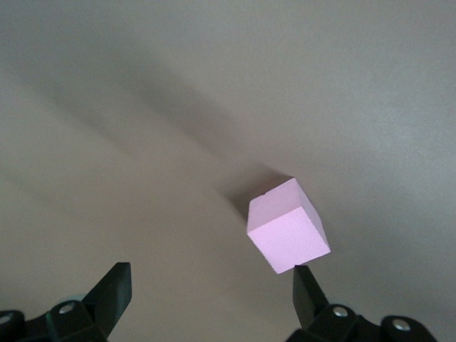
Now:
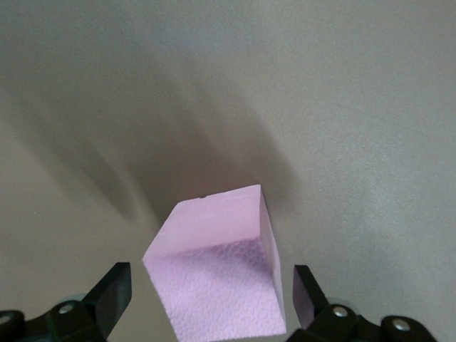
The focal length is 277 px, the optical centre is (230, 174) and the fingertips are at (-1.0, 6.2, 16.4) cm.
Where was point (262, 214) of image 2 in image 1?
[301, 195]
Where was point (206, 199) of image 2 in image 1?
[266, 195]
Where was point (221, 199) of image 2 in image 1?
[275, 192]
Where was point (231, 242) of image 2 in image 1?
[288, 213]
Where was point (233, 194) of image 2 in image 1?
[280, 188]
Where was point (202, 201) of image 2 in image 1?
[264, 196]
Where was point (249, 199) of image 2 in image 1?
[291, 188]
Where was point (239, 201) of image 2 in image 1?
[285, 191]
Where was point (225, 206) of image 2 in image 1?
[278, 196]
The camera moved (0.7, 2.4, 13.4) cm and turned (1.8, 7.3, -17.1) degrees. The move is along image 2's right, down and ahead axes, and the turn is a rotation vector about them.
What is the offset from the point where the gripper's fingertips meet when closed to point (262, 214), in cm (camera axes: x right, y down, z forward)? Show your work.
Same point in image 1: (301, 195)
Lens distortion: small
Without the rotation = (301, 195) rotated by (-1.8, -7.3, 17.1) degrees = (255, 218)
Parallax in x = 255 - 262 = -7 px, too small to triangulate
Depth by eye ≈ 14.5 cm
Right of the camera = (x - centre x) * depth / focal length = (262 - 230) * 14.5 / 277 = 1.7 cm
Down from the camera = (y - centre y) * depth / focal length = (214 - 174) * 14.5 / 277 = 2.1 cm
Offset = (right, down, depth) - fingertips = (1.7, 2.1, 14.5) - (-1.0, 6.2, 16.4) = (2.7, -4.1, -1.9) cm
Between the fingers? no
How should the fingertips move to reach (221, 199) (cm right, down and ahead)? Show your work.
Same point in image 1: (275, 192)
Lens distortion: small, but the shift is too small to rely on once the turn is undone
Depth by eye ≈ 16.6 cm
Right of the camera = (x - centre x) * depth / focal length = (221 - 230) * 16.6 / 277 = -0.5 cm
Down from the camera = (y - centre y) * depth / focal length = (199 - 174) * 16.6 / 277 = 1.5 cm
Offset = (right, down, depth) - fingertips = (-0.5, 1.5, 16.6) - (-1.0, 6.2, 16.4) = (0.5, -4.7, 0.2) cm
Between the fingers? no
